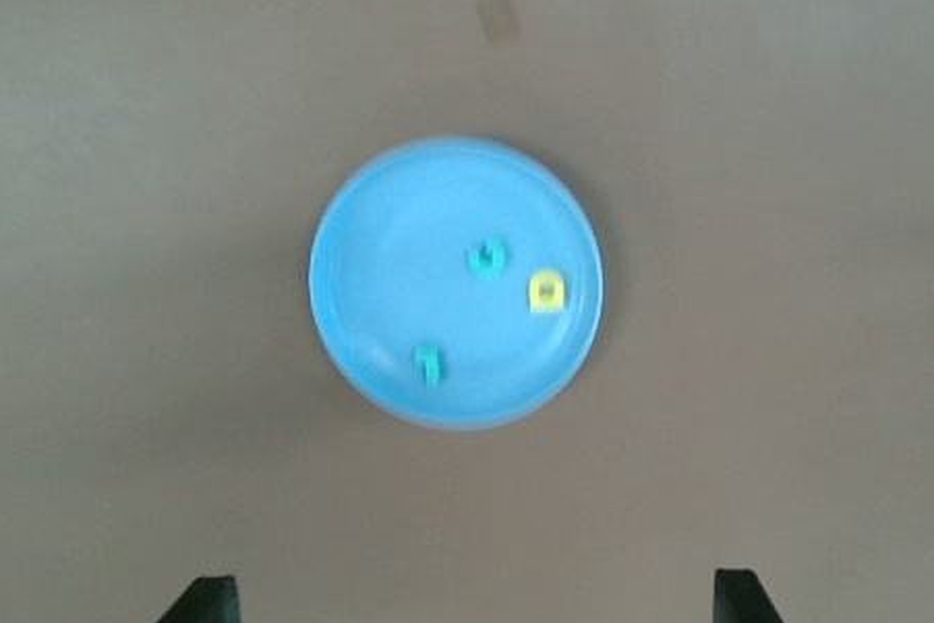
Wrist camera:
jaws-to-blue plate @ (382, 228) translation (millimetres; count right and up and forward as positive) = -93, 69, 393
